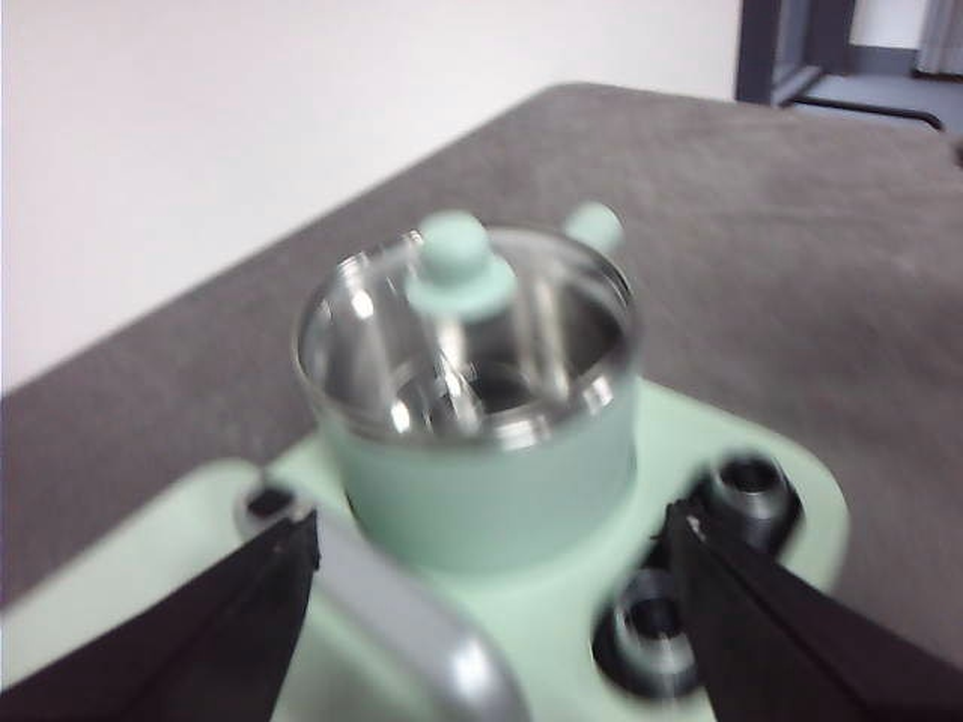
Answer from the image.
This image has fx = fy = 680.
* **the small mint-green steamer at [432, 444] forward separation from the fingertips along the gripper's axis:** 0.130 metres
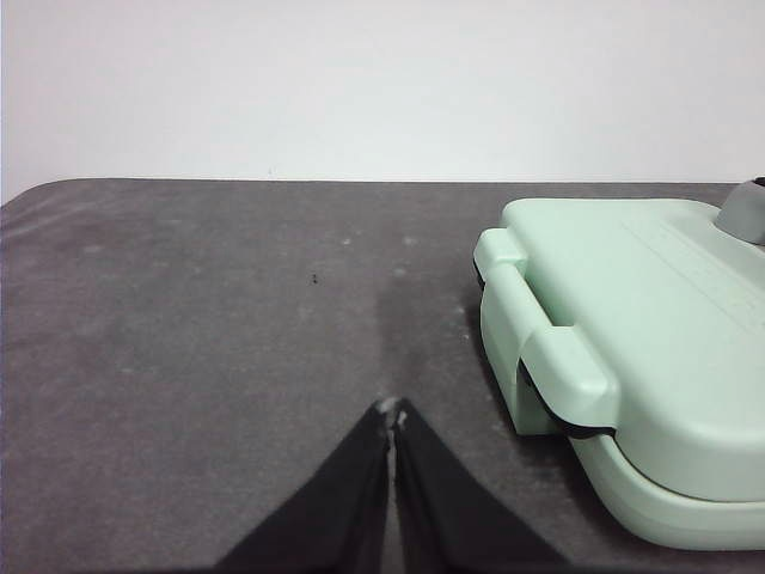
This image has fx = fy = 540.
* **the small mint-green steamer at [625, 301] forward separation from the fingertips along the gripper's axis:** 0.148 metres
